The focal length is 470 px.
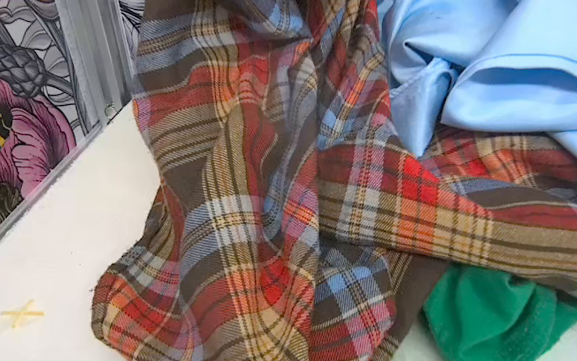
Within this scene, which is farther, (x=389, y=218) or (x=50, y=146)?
(x=50, y=146)

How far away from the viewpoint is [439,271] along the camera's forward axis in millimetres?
219

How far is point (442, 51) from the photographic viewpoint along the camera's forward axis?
0.23 m

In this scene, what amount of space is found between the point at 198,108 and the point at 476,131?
13.7 centimetres

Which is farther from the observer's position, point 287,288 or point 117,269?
point 117,269

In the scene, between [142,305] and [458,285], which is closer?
[458,285]

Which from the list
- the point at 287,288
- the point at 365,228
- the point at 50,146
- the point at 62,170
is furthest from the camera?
the point at 50,146

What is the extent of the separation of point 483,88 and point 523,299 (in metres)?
0.09

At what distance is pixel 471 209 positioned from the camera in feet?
0.64

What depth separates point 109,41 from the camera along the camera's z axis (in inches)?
18.70

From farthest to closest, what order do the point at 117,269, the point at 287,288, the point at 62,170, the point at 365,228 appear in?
the point at 62,170 > the point at 117,269 > the point at 365,228 > the point at 287,288

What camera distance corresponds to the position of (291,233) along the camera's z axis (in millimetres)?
207

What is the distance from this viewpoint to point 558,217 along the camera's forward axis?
19.7 cm

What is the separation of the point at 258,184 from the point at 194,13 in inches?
3.17

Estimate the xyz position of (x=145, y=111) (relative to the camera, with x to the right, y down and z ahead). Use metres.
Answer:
(-0.069, -0.031, 0.236)

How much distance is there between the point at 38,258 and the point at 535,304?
0.28 meters

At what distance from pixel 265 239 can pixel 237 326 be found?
0.132 feet

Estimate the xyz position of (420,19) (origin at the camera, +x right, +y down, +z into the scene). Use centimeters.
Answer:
(7.0, -7.8, 25.1)

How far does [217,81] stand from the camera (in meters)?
0.24

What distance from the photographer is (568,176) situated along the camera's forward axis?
22.3 centimetres

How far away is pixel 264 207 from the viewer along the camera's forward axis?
21.4 centimetres

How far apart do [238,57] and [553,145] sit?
15.7cm

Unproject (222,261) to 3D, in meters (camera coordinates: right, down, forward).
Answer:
(-0.026, 0.031, 0.192)
